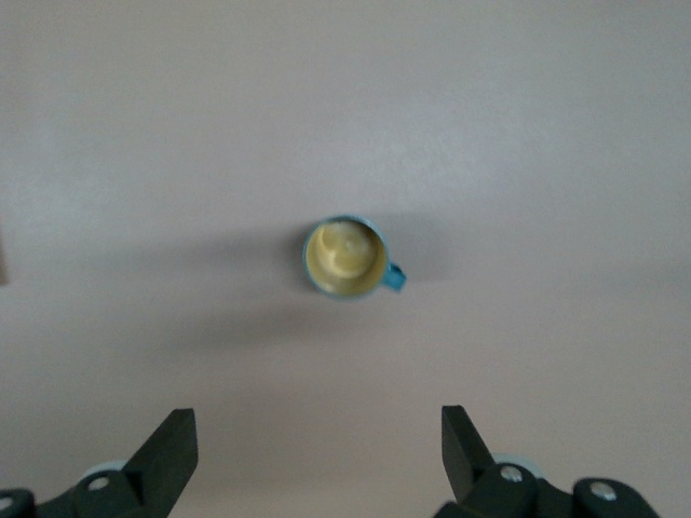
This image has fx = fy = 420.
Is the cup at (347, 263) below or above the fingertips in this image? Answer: Above
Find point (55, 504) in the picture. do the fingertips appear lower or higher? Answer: Higher
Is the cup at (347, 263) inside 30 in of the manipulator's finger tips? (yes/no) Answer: Yes
